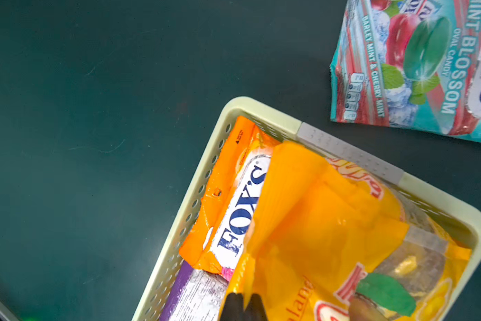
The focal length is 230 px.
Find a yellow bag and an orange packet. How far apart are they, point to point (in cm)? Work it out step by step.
Yellow bag: at (324, 226), depth ≈ 10.4 cm
Orange packet: at (211, 248), depth ≈ 21.7 cm
Difference in the image plane ≈ 7.6 cm
Depth difference = 21.7 − 10.4 = 11.3 cm
Distance = √(difference in the image plane² + depth difference²) = √(7.6² + 11.3²) = 13.6 cm
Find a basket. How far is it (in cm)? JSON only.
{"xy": [458, 217], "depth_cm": 15.7}
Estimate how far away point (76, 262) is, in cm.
36.3
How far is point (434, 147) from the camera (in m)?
0.235
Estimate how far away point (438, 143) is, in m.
0.234
